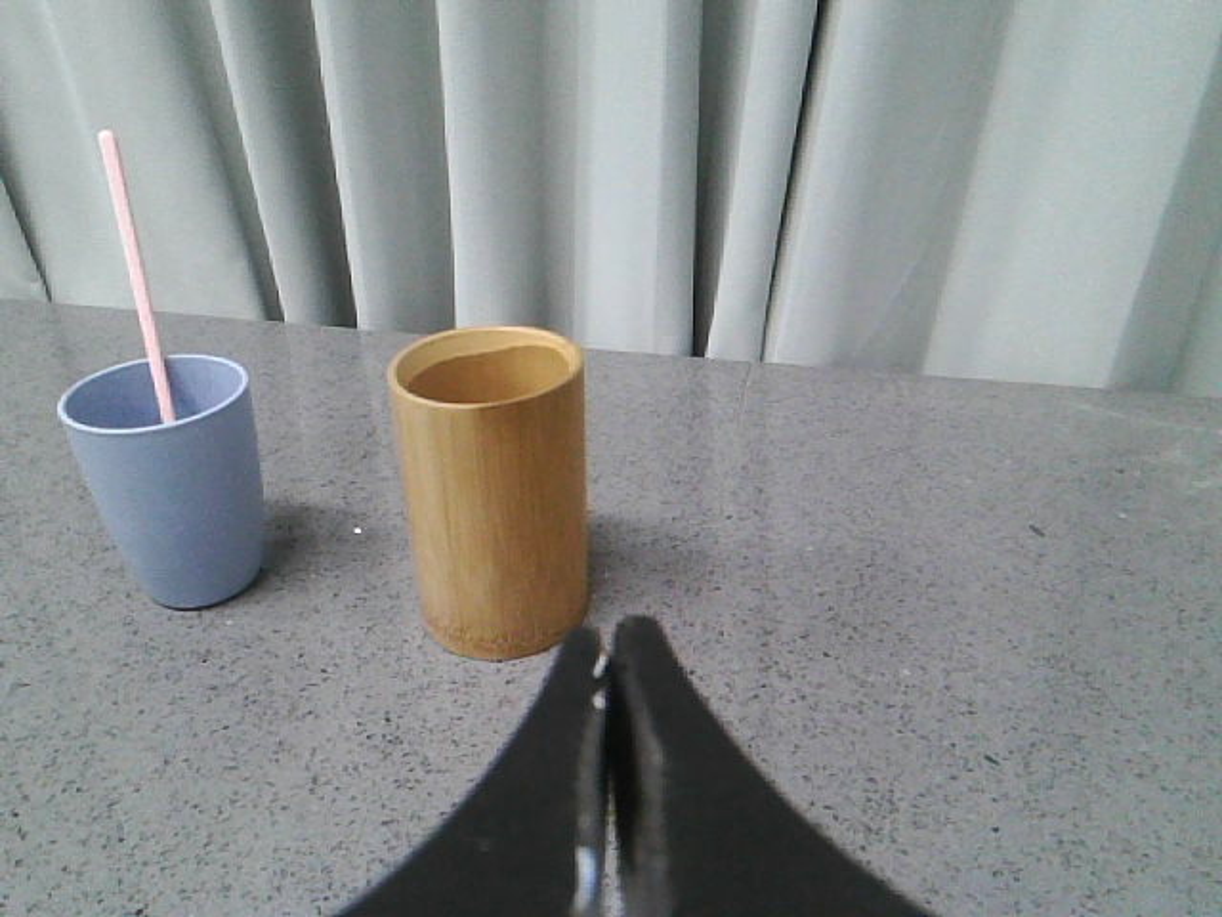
The tan bamboo holder has a width of 7.4 centimeters.
The camera is separated from the tan bamboo holder by 40.4 centimeters.
End to end, the tan bamboo holder spans about 14.6 centimeters.
